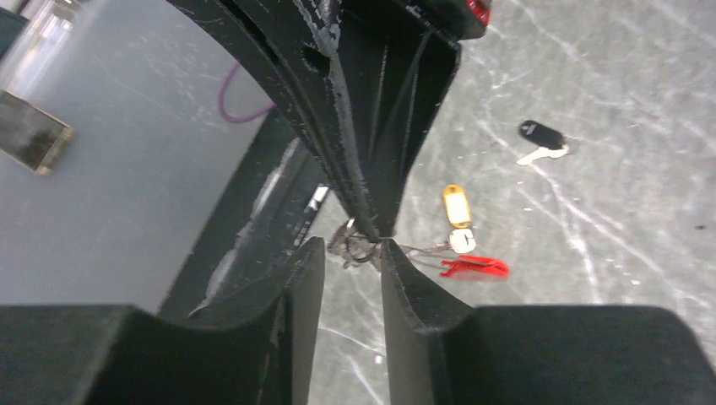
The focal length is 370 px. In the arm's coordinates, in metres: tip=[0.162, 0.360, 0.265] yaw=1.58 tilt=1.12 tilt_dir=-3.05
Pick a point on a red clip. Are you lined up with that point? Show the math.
Red clip: pixel (475, 267)
Going straight down, the gripper lands at: (401, 275)
Offset right in the image ≈ 0.077 m
Offset up in the image ≈ 0.007 m
Image right, in the arm's axes = (cos(yaw), sin(yaw)) = (cos(1.58), sin(1.58)) = (-0.009, 1.000)
Image up, in the arm's axes = (-sin(yaw), cos(yaw)) = (-1.000, -0.009)
Move = offset right · image right + offset up · image up = 0.077 · (-0.009, 1.000) + 0.007 · (-1.000, -0.009) = (-0.008, 0.077) m
New position = tip + move = (0.162, 0.360) + (-0.008, 0.077) = (0.154, 0.437) m
Length of the move = √((-0.008)² + 0.077²) = 0.077 m
Lined up (within 0.02 m)? 0.077 ≥ 0.02, so no
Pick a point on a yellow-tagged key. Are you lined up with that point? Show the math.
Yellow-tagged key: pixel (457, 205)
Going straight down, the gripper lands at: (401, 275)
Offset right in the image ≈ 0.062 m
Offset up in the image ≈ 0.073 m
Image right, in the arm's axes = (cos(yaw), sin(yaw)) = (cos(1.58), sin(1.58)) = (-0.009, 1.000)
Image up, in the arm's axes = (-sin(yaw), cos(yaw)) = (-1.000, -0.009)
Move = offset right · image right + offset up · image up = 0.062 · (-0.009, 1.000) + 0.073 · (-1.000, -0.009) = (-0.074, 0.061) m
New position = tip + move = (0.162, 0.360) + (-0.074, 0.061) = (0.088, 0.421) m
Length of the move = √((-0.074)² + 0.061²) = 0.096 m
Lined up (within 0.02 m)? 0.096 ≥ 0.02, so no
